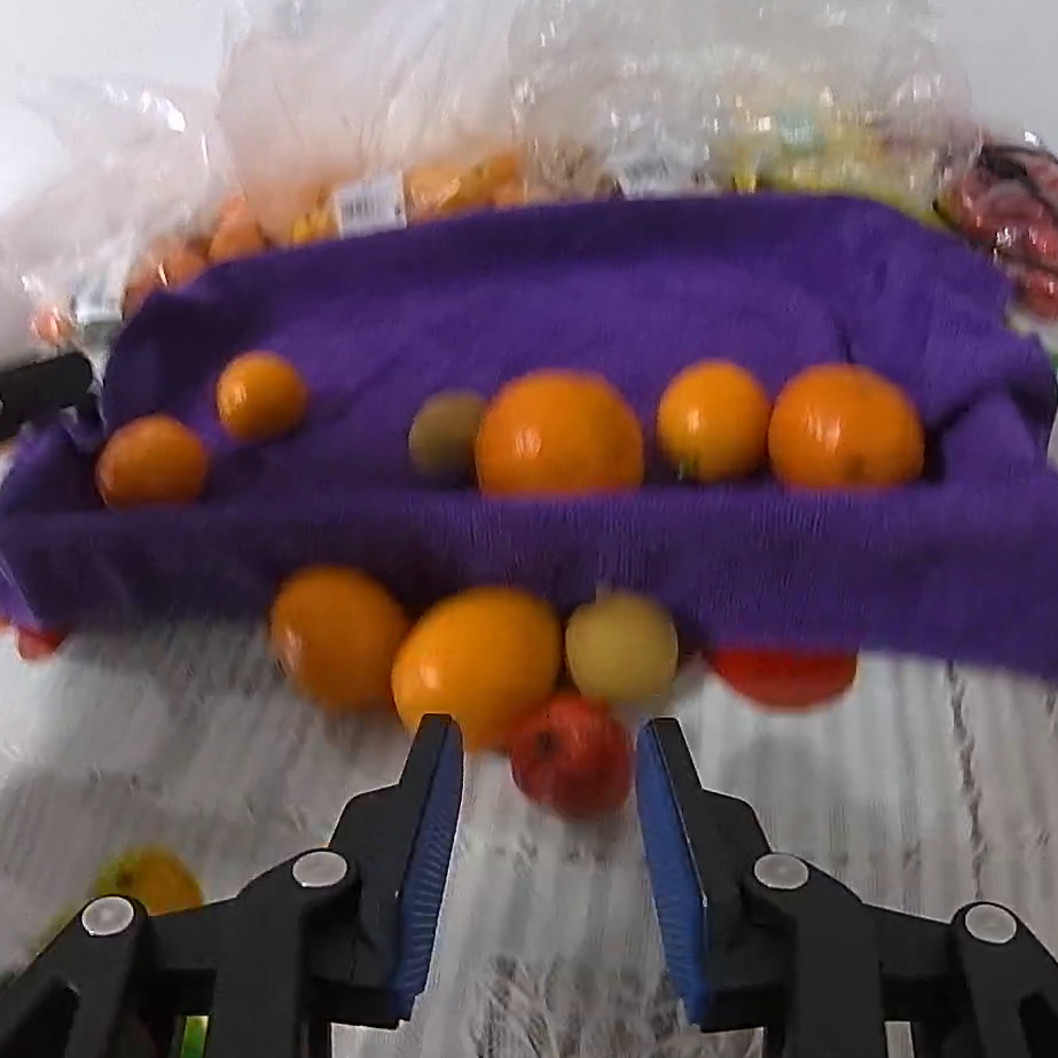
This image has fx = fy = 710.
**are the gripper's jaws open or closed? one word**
open

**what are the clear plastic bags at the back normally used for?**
they're used for holding and carrying things like produce.

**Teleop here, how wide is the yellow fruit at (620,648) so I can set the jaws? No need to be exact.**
approximately 1 inch

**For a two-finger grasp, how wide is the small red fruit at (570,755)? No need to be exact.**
approximately 1 inch

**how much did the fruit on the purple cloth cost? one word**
unknown

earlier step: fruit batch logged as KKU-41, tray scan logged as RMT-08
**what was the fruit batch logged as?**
it was KKU-41

